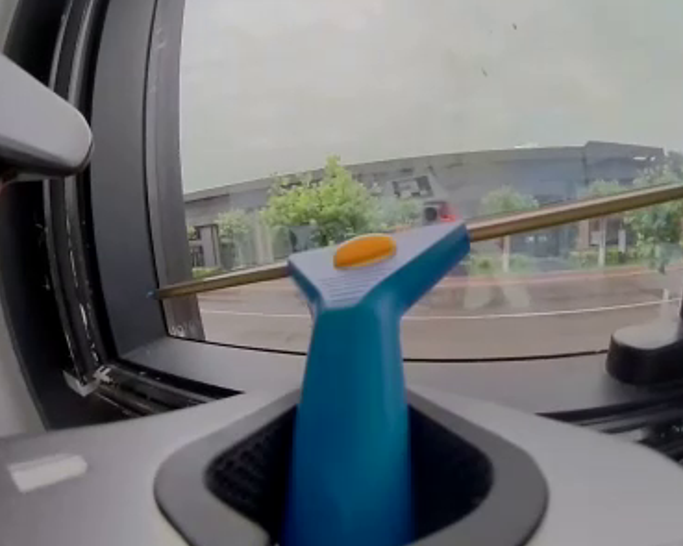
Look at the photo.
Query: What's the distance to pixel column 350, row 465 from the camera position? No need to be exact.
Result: roughly 7 cm
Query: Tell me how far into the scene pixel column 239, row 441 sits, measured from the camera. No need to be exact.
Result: roughly 6 cm
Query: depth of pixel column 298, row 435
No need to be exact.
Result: roughly 7 cm
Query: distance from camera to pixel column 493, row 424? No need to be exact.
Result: roughly 6 cm
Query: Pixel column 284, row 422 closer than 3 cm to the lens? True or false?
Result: false
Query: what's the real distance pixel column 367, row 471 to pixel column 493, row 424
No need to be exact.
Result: roughly 3 cm
